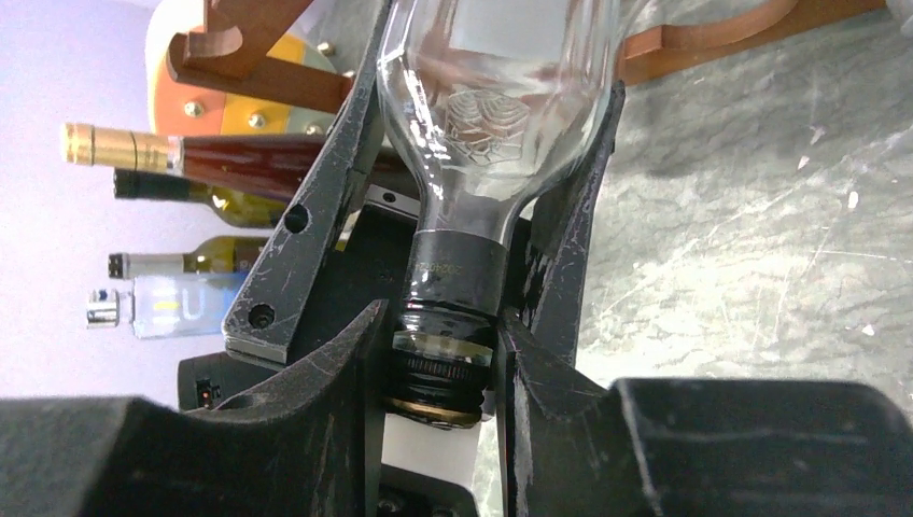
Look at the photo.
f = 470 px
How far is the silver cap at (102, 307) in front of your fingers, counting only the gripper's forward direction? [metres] 0.146
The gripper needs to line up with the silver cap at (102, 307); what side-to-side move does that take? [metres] left by 0.316
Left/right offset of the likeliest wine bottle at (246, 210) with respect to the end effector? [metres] left by 0.217
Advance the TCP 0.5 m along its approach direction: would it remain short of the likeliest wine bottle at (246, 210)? no
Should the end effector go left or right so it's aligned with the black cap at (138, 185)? left
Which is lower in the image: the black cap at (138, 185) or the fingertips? the fingertips
